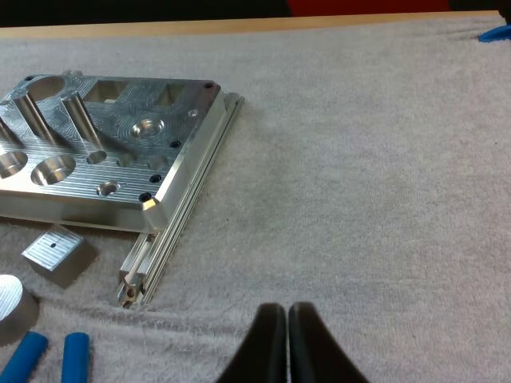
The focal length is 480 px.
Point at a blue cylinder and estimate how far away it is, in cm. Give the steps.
Location: (33, 346)
Edges: (13, 354), (35, 367)
Size in pixels = √((35 − 13)² + (367 − 354)²) = 26 px
Real size ≈ 1.8 cm
Depth = focal length × real size / size in pixels = 480 × 1.8 / 26 = 33.2 cm
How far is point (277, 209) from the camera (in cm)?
45.2
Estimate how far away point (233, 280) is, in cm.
40.2
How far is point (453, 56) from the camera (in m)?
0.586
